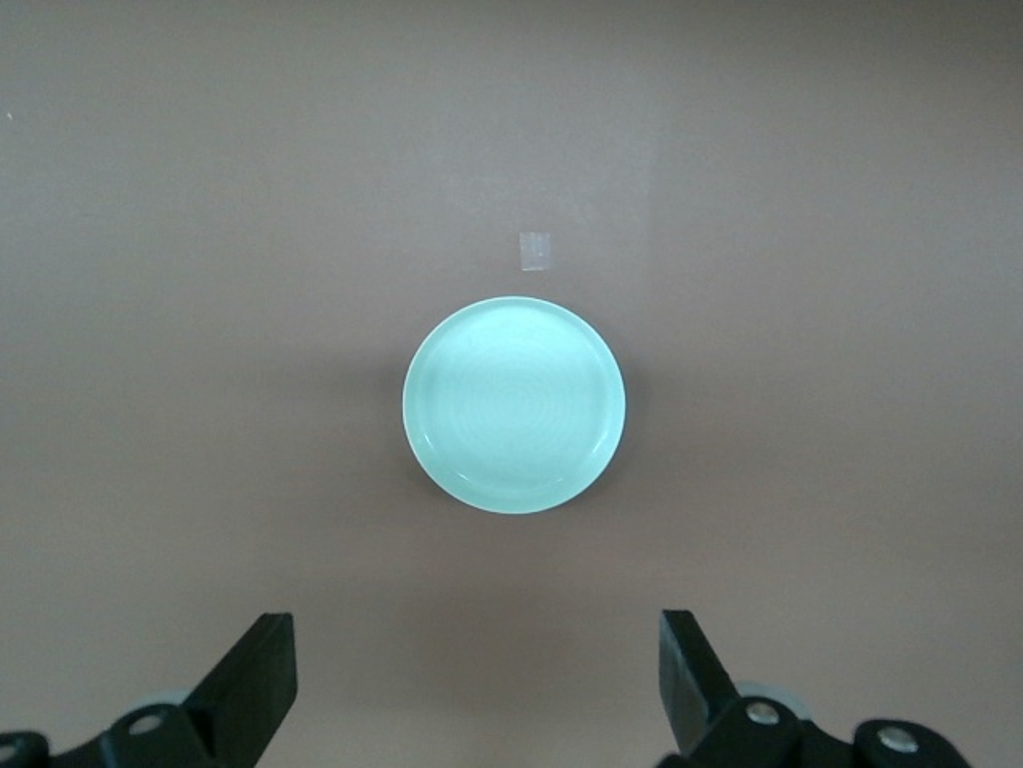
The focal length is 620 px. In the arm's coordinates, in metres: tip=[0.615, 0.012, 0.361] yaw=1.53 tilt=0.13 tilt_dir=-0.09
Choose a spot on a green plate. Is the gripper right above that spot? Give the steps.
Green plate: pixel (513, 404)
Spot straight below the gripper: (506, 369)
Gap right in the picture ≈ 0.006 m
Gap up in the picture ≈ -0.029 m
Picture right, in the arm's axes = (cos(yaw), sin(yaw)) = (cos(1.53), sin(1.53)) = (0.041, 0.999)
Picture up, in the arm's axes = (-sin(yaw), cos(yaw)) = (-0.999, 0.041)
Move = gap right * picture right + gap up * picture up = 0.006 * (0.041, 0.999) + (-0.029) * (-0.999, 0.041) = (0.029, 0.005) m
Goal = tip + move = (0.615, 0.012) + (0.029, 0.005) = (0.644, 0.017) m
Length of the move = sqrt(0.029^2 + 0.005^2) = 0.029 m
Lined up (within 0.02 m)? 0.029 >= 0.02, so no
